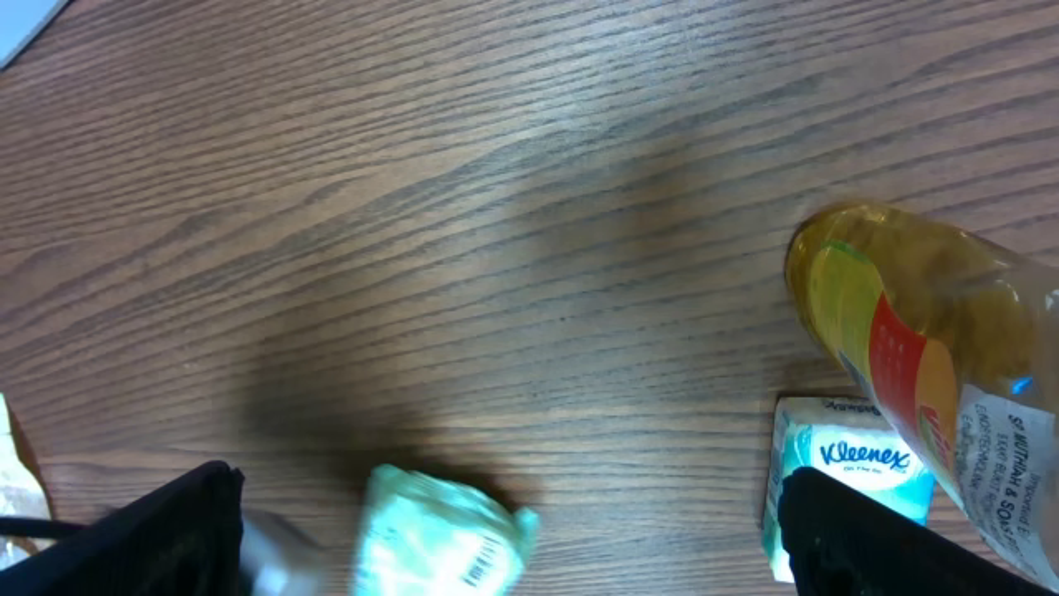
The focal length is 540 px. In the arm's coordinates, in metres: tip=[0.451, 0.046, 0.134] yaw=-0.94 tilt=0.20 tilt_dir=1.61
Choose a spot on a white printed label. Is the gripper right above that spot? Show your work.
White printed label: at (1005, 429)
Where the gripper would land: (583, 277)
Error right in the image: about 0.081 m
Error up in the image: about 0.014 m (measured parallel to the ground, though from here the point appears below the landing spot)
Image right, in the arm's axes = (cos(yaw), sin(yaw)) = (cos(-0.94), sin(-0.94)) = (0.590, -0.808)
Image up, in the arm's axes = (-sin(yaw), cos(yaw)) = (0.808, 0.590)
Move = error right * image right + error up * image up = 0.081 * (0.590, -0.808) + 0.014 * (0.808, 0.590) = (0.059, -0.057) m
Goal = tip + move = (0.451, 0.046) + (0.059, -0.057) = (0.510, -0.011) m
Distance to move = sqrt(0.059^2 + (-0.057)^2) = 0.082 m
Lined up (within 0.02 m)? 0.082 >= 0.02, so no
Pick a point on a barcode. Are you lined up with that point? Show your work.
Barcode: at (480, 570)
Where the gripper would land: (583, 277)
Error right in the image: about -0.036 m
Error up in the image: about -0.122 m
Image right, in the arm's axes = (cos(yaw), sin(yaw)) = (cos(-0.94), sin(-0.94)) = (0.590, -0.808)
Image up, in the arm's axes = (-sin(yaw), cos(yaw)) = (0.808, 0.590)
Move = error right * image right + error up * image up = -0.036 * (0.590, -0.808) + (-0.122) * (0.808, 0.590) = (-0.120, -0.043) m
Goal = tip + move = (0.451, 0.046) + (-0.120, -0.043) = (0.331, 0.003) m
Distance to move = sqrt((-0.120)^2 + (-0.043)^2) = 0.127 m
Lined up (within 0.02 m)? 0.127 >= 0.02, so no
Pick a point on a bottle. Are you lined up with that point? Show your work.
Bottle: at (929, 308)
Where the gripper would land: (583, 277)
Error right in the image: about 0.083 m
Error up in the image: about 0.024 m (measured parallel to the ground, though from here the point appears below the landing spot)
Image right, in the arm's axes = (cos(yaw), sin(yaw)) = (cos(-0.94), sin(-0.94)) = (0.590, -0.808)
Image up, in the arm's axes = (-sin(yaw), cos(yaw)) = (0.808, 0.590)
Move = error right * image right + error up * image up = 0.083 * (0.590, -0.808) + 0.024 * (0.808, 0.590) = (0.068, -0.053) m
Goal = tip + move = (0.451, 0.046) + (0.068, -0.053) = (0.519, -0.007) m
Distance to move = sqrt(0.068^2 + (-0.053)^2) = 0.086 m
Lined up (within 0.02 m)? 0.086 >= 0.02, so no
